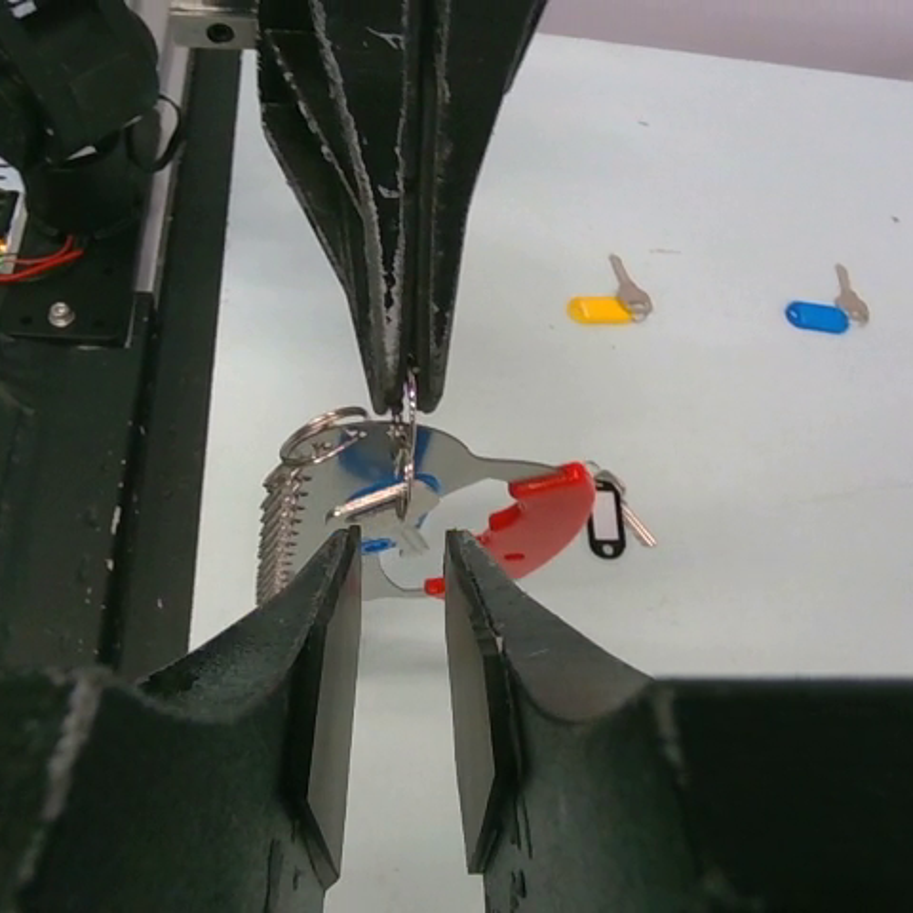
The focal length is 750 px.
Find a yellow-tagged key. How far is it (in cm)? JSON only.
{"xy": [582, 309], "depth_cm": 50.2}
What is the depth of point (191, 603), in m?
0.38
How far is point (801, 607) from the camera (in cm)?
42.5
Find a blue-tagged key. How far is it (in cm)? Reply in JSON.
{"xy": [807, 314], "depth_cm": 52.8}
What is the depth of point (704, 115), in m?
0.62
